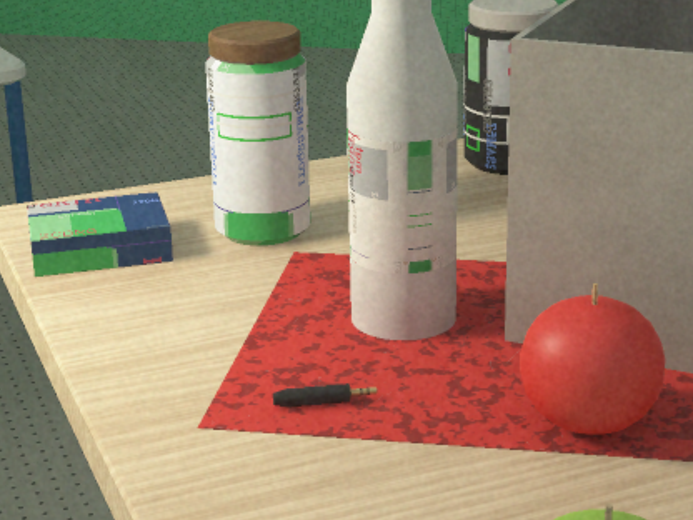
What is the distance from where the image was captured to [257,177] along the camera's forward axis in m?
0.90

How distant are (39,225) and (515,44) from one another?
34.2 centimetres

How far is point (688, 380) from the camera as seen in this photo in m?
0.73

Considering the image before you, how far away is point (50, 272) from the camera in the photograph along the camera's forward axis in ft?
2.89

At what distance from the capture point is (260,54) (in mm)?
868

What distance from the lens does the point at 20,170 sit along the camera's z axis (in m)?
2.40

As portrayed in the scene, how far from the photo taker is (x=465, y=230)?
36.89 inches

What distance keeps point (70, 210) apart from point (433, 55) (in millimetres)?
297

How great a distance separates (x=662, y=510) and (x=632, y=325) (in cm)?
8.7

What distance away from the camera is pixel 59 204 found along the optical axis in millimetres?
928

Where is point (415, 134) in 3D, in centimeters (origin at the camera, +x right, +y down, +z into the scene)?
(3.6, -6.6, 73.9)

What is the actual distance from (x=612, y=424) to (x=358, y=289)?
0.18 m

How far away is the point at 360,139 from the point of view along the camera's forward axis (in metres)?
0.75

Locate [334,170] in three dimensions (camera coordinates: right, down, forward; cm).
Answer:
(-0.9, -6.7, 105.6)

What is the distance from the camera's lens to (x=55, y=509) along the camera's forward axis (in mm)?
1936

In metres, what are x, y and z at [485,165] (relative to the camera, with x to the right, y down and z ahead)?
(0.102, -0.069, 1.037)
